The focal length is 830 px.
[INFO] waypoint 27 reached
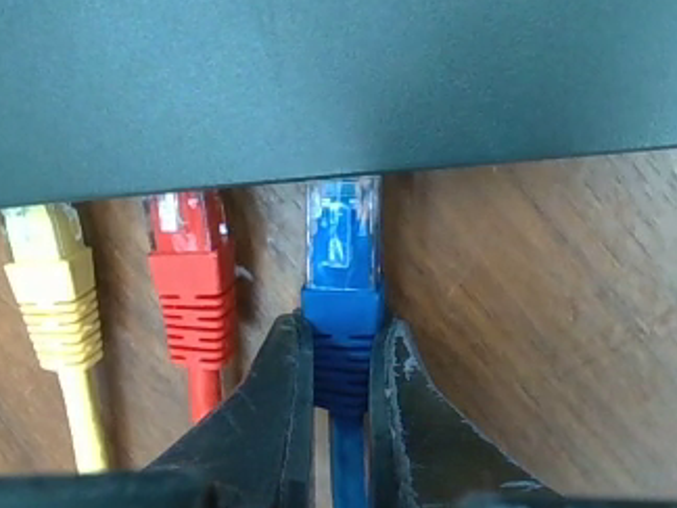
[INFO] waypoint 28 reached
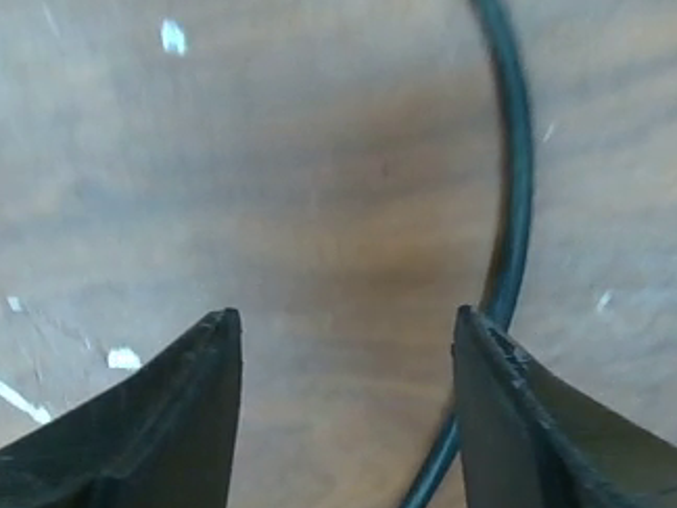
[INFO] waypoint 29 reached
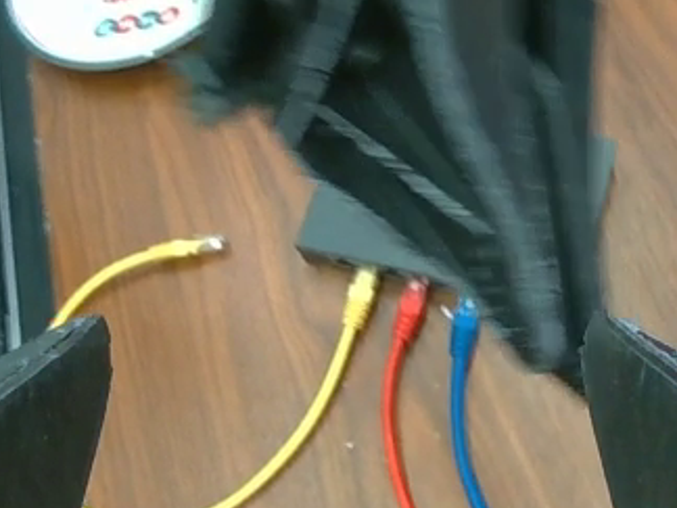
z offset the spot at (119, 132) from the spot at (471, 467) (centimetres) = 13.6
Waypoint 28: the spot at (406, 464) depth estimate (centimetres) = 21.8
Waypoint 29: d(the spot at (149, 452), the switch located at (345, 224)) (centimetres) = 16.8
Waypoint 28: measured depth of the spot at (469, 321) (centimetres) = 13.8
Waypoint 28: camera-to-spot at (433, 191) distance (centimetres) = 20.2
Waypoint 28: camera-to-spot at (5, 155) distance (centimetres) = 20.9
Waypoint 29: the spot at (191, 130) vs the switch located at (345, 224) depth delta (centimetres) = 7.9
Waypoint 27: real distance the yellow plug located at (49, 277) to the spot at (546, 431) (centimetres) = 9.4
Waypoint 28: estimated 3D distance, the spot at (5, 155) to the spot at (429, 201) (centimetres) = 10.8
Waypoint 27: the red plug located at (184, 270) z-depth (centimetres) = 14.0
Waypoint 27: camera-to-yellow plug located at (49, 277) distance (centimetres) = 14.8
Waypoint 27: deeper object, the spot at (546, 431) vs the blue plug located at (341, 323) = spot at (546, 431)
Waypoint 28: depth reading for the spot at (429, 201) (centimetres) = 20.2
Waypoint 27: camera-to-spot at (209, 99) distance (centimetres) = 12.0
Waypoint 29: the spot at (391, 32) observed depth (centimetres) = 16.0
